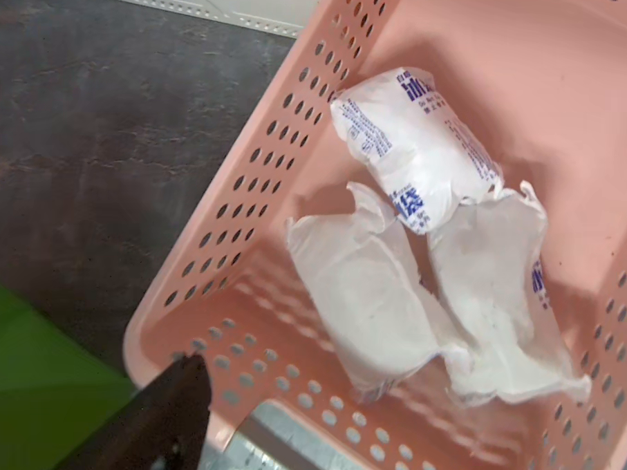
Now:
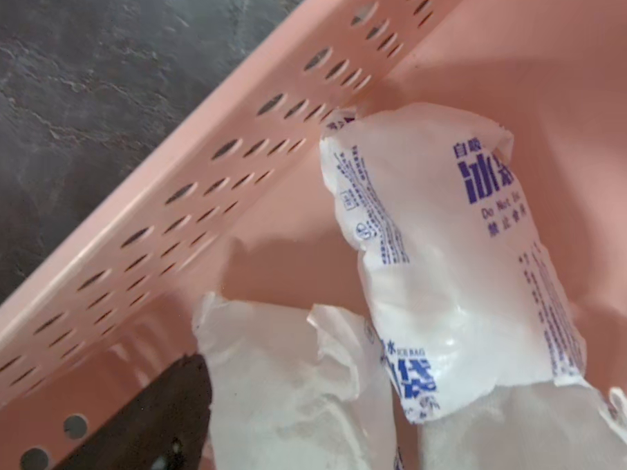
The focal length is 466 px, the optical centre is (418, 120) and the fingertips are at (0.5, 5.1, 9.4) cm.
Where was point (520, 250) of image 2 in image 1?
[445, 118]
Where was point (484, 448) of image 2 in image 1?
[464, 242]
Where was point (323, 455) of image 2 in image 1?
[374, 264]
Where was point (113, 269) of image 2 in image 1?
[231, 204]
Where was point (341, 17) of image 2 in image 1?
[324, 23]
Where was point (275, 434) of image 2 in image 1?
[345, 260]
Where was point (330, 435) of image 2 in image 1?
[375, 252]
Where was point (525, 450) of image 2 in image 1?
[484, 233]
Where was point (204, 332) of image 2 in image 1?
[292, 243]
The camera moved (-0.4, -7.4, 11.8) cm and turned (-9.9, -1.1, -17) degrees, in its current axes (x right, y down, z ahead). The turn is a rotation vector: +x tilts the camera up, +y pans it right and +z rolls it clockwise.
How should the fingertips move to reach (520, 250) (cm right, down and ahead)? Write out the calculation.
Match in image 1: (445, 118)
Lens distortion: small
With the camera's turn undone = (445, 118) rotated by (9.9, 1.1, 17) degrees = (466, 47)
Parallax in y = 47 - 250 = -203 px
Pixels from centre = 47 - 120 = -73 px
Depth = (focal length × move down - pixels from centre × move ahead) / parallax = (466 × (-7.4) - (-73) × 11.8) / (-203) = (-3448.4 - (-861.4)) / (-203) = -2587 / (-203) = 12.7 cm
Right of the camera ≈ 2.8 cm
Down from the camera ≈ 3.3 cm
Offset = (right, down, depth) - fingertips = (2.8, 3.3, 12.7) - (0.5, 5.1, 9.4) = (2.3, -1.8, 3.3) cm
Between the fingers? no
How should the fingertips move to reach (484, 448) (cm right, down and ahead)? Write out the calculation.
Match in image 1: (464, 242)
Lens distortion: small
With the camera's turn undone = (464, 242) rotated by (9.9, 1.1, 17) degrees = (446, 169)
Parallax in y = 169 - 448 = -279 px
Pixels from centre = 169 - 120 = 49 px
Depth = (focal length × move down - pixels from centre × move ahead) / parallax = (466 × (-7.4) - 49 × 11.8) / (-279) = (-3448.4 - 578.2) / (-279) = -4026.6 / (-279) = 14.4 cm
Right of the camera ≈ 2.0 cm
Down from the camera ≈ 9.5 cm
Offset = (right, down, depth) - fingertips = (2.0, 9.5, 14.4) - (0.5, 5.1, 9.4) = (1.5, 4.4, 5.0) cm
Between the fingers? no
